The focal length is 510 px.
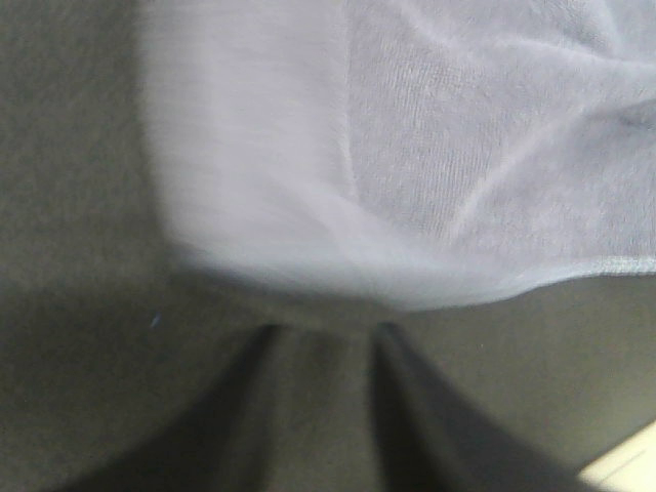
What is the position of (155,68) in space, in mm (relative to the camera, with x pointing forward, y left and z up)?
(135, 45, 42)

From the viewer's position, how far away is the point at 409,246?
0.175 metres

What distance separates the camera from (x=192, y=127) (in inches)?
5.48

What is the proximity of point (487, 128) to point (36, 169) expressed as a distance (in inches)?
5.76

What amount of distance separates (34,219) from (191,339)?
50 millimetres

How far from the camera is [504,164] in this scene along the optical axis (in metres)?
0.194

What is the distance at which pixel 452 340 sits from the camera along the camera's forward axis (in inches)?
7.50

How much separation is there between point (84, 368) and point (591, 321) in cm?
20.3

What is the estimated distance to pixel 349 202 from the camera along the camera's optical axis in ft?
0.532

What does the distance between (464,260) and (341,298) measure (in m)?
0.050

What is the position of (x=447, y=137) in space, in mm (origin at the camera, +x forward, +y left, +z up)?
(181, -42, 32)

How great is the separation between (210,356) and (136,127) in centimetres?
6.6

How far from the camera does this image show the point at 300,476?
16.3cm

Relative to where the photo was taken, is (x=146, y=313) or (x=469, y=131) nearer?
(x=146, y=313)

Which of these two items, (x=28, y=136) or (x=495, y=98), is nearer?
(x=28, y=136)

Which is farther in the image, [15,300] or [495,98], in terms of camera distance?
[495,98]

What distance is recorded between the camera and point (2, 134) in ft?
0.395

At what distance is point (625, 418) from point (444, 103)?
0.175 metres

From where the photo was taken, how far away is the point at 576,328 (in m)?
0.223

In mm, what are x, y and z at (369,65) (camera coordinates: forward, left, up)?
(164, -13, 52)

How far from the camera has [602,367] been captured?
23.3 centimetres
